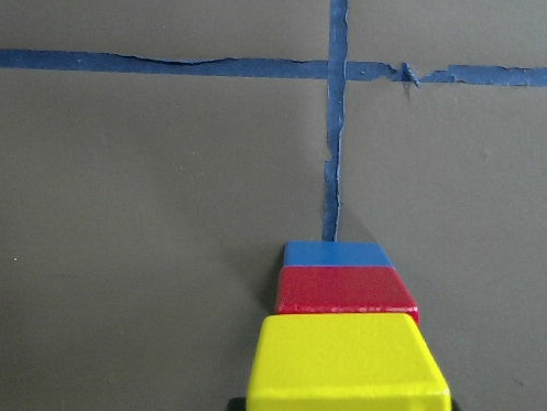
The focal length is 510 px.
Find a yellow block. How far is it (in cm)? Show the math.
Location: (324, 361)
Endpoints: (254, 361), (435, 361)
Size in the image = 435 - 254 = 181 px
Physical size ≈ 4.9 cm
Distance from the camera = focal length * physical size / size in the image = 510 * 4.9 / 181 = 13.8 cm
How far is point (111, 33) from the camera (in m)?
0.264
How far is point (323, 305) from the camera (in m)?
0.179
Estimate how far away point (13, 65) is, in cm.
26.4
